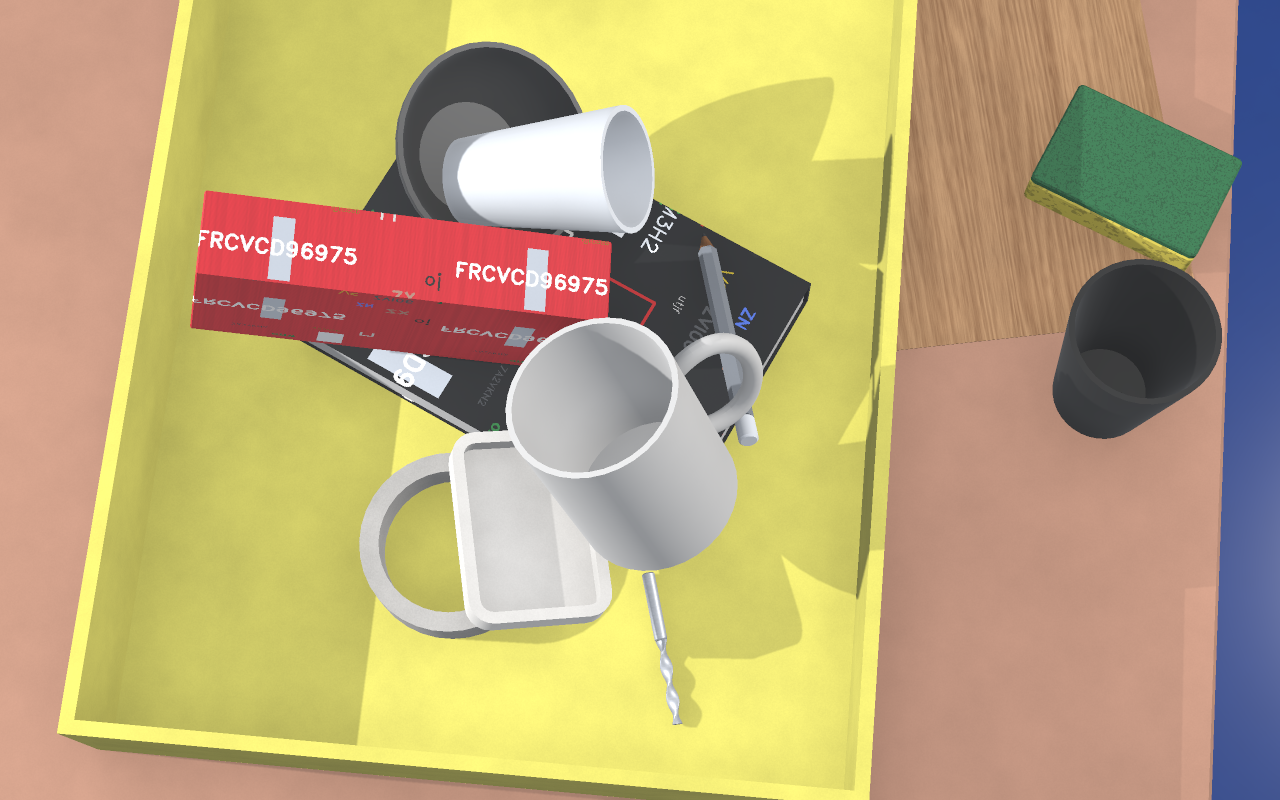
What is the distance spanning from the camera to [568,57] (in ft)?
3.860

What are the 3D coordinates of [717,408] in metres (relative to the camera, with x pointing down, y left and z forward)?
(0.005, -0.041, 1.086)

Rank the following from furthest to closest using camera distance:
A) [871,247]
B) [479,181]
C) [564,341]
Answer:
[871,247] → [479,181] → [564,341]

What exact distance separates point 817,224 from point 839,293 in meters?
0.043

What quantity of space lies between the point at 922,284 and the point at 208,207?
39.9 cm

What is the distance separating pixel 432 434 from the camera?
3.664 feet

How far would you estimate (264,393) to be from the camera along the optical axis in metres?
1.125

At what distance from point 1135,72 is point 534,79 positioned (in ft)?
1.142

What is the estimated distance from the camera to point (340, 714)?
1.076 metres

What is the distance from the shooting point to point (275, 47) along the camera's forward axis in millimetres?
1182

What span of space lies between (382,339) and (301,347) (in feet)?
0.312

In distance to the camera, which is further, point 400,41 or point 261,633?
point 400,41

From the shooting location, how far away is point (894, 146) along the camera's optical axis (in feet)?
3.545

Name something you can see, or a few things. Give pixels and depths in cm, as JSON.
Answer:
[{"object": "sponge", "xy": [1132, 178], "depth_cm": 112.0}]

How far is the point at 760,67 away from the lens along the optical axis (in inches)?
46.16

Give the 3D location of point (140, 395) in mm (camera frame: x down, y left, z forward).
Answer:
(-2, 263, 1073)

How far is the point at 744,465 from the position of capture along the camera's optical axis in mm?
1109

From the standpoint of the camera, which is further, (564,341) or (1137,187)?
(1137,187)
